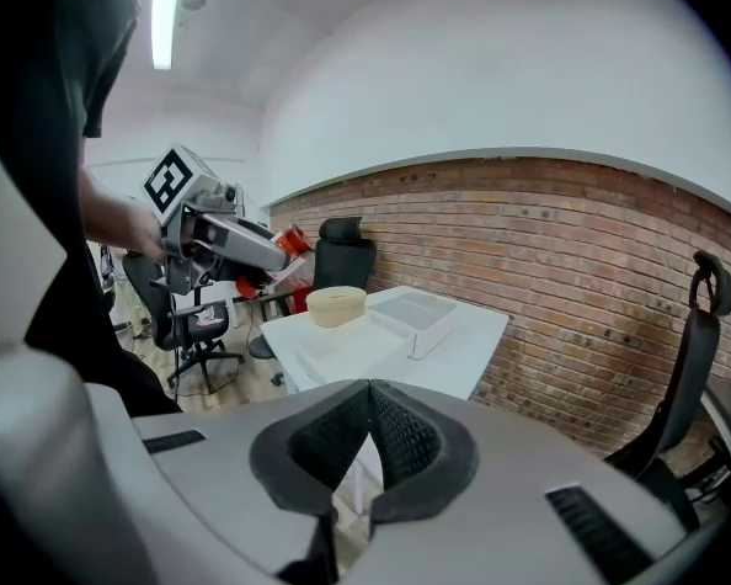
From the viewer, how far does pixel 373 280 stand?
1.310 m

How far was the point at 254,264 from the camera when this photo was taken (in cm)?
17.1

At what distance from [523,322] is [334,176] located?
1.438m

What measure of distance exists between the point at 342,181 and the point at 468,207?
0.994 meters

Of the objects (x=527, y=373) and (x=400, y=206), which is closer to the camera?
(x=527, y=373)

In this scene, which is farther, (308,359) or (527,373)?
(527,373)

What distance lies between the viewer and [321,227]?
127.4cm

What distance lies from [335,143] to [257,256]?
4.614ft

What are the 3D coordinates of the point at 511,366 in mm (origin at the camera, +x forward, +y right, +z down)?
(753, 728, 373)

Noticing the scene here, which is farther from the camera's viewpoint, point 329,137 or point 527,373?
point 329,137

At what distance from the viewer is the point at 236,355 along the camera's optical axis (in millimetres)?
1401

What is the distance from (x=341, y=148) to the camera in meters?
1.087

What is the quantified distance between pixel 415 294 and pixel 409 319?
219mm

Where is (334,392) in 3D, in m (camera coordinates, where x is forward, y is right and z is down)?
(0.092, -0.017, 0.053)

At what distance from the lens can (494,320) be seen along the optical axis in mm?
672

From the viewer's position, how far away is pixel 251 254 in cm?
16.7

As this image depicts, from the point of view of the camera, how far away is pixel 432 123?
2.161 ft
